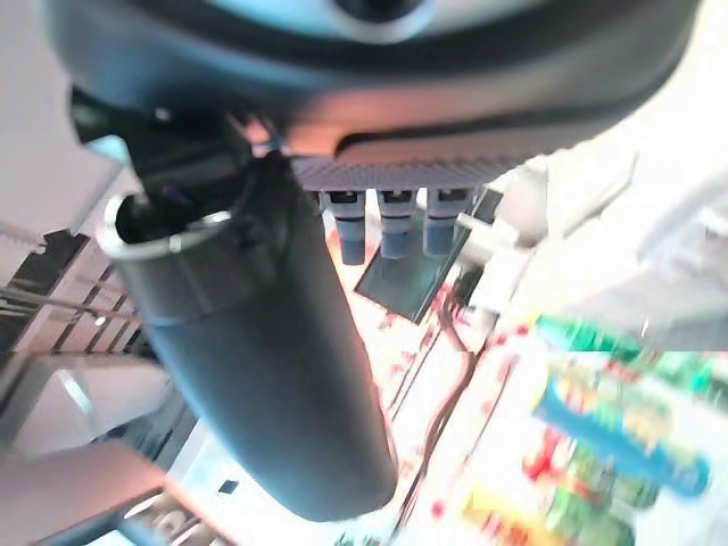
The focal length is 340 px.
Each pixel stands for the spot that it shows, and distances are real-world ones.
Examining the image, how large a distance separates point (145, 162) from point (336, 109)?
0.092 ft

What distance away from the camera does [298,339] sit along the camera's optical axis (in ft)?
0.207

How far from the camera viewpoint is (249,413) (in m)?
0.070

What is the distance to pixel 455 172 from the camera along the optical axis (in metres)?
0.074

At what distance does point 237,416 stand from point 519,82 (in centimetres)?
7.7

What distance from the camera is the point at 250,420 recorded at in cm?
7.2

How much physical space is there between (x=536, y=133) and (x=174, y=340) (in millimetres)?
70

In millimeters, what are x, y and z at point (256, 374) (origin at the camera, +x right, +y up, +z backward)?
(-19, -17, -64)

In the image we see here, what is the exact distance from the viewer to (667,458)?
0.365 metres

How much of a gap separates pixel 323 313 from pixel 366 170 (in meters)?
0.032

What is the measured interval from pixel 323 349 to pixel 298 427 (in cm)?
2.1

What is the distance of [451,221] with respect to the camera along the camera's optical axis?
0.143 metres

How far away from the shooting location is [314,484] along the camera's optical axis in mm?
87

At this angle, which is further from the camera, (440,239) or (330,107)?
(440,239)

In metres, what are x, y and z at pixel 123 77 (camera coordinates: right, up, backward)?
(-0.030, 0.026, -0.043)

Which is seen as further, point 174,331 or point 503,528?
point 503,528

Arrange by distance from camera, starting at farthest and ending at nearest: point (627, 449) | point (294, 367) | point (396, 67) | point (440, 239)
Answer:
point (627, 449) → point (440, 239) → point (294, 367) → point (396, 67)

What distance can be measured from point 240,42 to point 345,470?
0.091 meters

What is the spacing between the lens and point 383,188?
0.086 metres

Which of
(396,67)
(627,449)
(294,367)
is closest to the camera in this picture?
(396,67)

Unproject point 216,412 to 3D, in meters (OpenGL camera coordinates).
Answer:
(-0.030, -0.027, -0.072)

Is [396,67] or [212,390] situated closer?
[396,67]

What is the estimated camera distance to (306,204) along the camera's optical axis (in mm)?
61
